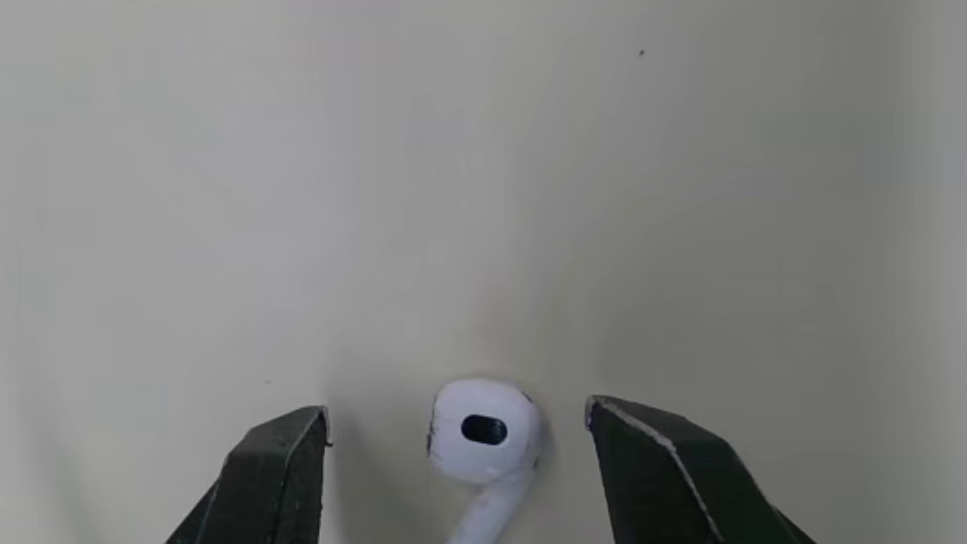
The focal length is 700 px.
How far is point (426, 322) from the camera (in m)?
0.10
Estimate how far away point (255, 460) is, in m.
0.08
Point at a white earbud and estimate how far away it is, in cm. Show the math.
Location: (485, 433)
Edges: (436, 468), (529, 486)
Size in pixels = sqrt((529 - 436)**2 + (486 - 468)**2) = 95 px
Physical size ~ 1.4 cm
Depth = focal length * physical size / size in pixels = 700 * 1.4 / 95 = 10.3 cm
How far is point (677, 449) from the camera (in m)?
0.07
